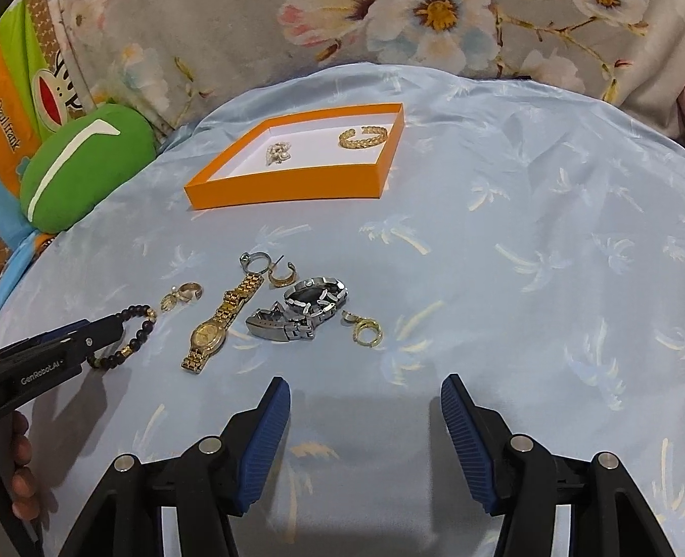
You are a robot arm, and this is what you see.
Input: In terms of distance to the camera, which is greater: the spot at pixel (305, 141) or the spot at pixel (135, 159)? Answer in JSON.
Output: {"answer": "spot at pixel (135, 159)"}
Input: Is it the case that the spot at pixel (471, 298) lies farther from the camera than the spot at pixel (389, 543)? Answer in JSON.
Output: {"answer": true}
Input: Please report the distance between the lens and the spot at pixel (455, 339). Report lengths in centimeters. Round it. Answer in JSON.
Output: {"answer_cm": 14}
Input: Looking at this photo, what's the depth of the spot at pixel (616, 242) (centimeters)? Round it. Answer in JSON.
Output: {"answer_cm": 17}
Input: What is the distance between the camera and the spot at pixel (589, 116) (centimeters)? Round it. Answer in JSON.
Output: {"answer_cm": 31}
Input: Estimate how far the spot at pixel (135, 159) lies from the spot at pixel (389, 543) in the physical scene. Report lengths in centimeters. Round it. Answer in JSON.
Output: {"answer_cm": 71}
